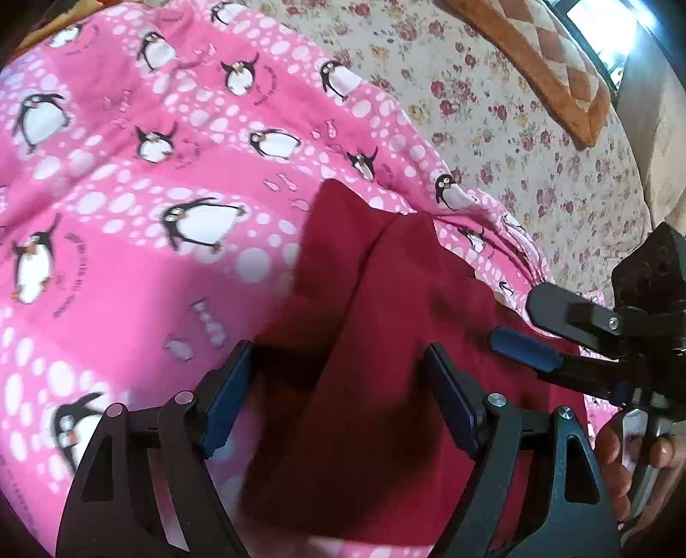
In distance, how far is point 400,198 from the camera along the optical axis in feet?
0.98

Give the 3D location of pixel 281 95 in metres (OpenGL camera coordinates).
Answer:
(-0.065, 0.212, -0.242)

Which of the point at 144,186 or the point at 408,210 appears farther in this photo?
the point at 408,210

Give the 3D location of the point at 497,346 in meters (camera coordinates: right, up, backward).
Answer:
(0.102, -0.042, -0.145)

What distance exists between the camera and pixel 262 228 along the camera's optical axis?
164mm

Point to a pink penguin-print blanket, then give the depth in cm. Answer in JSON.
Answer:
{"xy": [129, 215], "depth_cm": 12.5}

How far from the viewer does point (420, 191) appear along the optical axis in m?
0.30

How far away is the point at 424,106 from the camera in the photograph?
285 mm

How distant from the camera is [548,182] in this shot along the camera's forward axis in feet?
1.13

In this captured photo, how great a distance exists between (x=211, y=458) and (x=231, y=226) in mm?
128

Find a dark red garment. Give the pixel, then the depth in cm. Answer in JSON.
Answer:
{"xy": [386, 344], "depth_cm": 12.0}

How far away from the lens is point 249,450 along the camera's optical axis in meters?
0.09

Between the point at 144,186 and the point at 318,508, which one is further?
the point at 144,186

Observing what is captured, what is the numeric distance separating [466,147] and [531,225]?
7.72 inches

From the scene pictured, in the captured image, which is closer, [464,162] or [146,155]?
[146,155]

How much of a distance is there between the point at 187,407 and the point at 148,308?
6.2cm

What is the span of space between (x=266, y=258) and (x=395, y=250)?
80 millimetres

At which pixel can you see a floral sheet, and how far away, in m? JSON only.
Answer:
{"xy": [536, 142], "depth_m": 0.311}

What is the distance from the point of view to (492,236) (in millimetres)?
338

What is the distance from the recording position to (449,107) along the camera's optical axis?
28.3 cm
